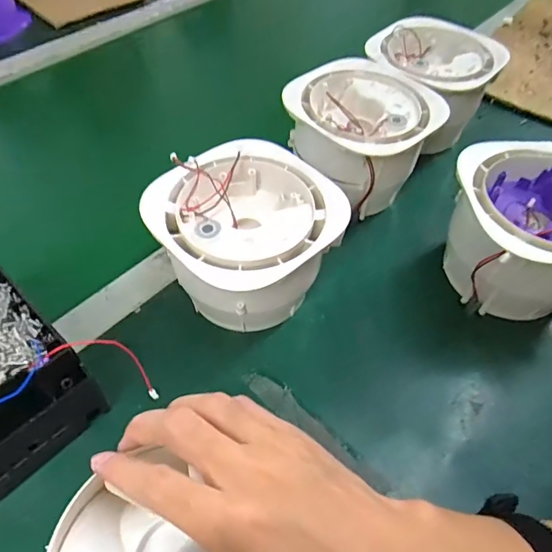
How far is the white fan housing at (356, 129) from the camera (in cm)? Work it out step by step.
Edge pixels: (287, 84), (395, 198)
Physical size: about 16.3 cm
Size in the image = sqrt((395 - 287)^2 + (198 - 84)^2) = 157 px
Focal length: about 450 px
Depth = focal length * physical size / size in the image = 450 * 16.3 / 157 = 46.7 cm
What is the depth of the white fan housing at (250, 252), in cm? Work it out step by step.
Edge pixels: (196, 156), (292, 314)
Physical size: about 15.8 cm
Size in the image = sqrt((292 - 196)^2 + (314 - 156)^2) = 185 px
Depth = focal length * physical size / size in the image = 450 * 15.8 / 185 = 38.4 cm
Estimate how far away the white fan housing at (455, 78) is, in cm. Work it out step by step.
Edge pixels: (391, 24), (456, 142)
Physical size: about 16.7 cm
Size in the image = sqrt((456 - 391)^2 + (142 - 24)^2) = 135 px
Depth = focal length * physical size / size in the image = 450 * 16.7 / 135 = 55.7 cm
